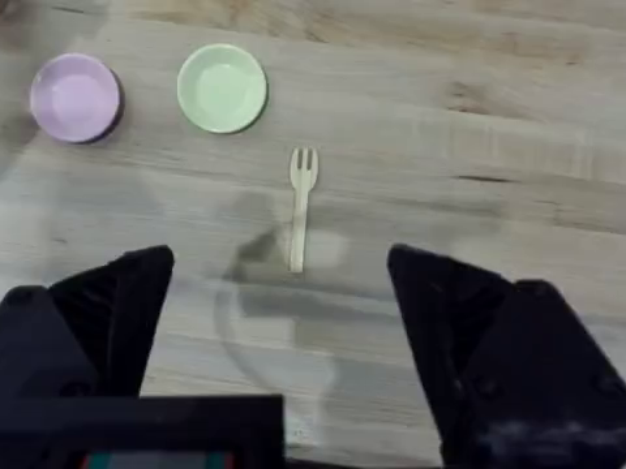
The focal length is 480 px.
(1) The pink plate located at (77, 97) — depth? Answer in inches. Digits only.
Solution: 16.3
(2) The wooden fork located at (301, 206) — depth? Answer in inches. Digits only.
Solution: 16.9
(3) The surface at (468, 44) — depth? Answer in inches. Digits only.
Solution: 17.4
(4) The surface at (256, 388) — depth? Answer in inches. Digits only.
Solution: 17.1
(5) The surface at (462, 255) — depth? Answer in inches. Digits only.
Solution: 17.5
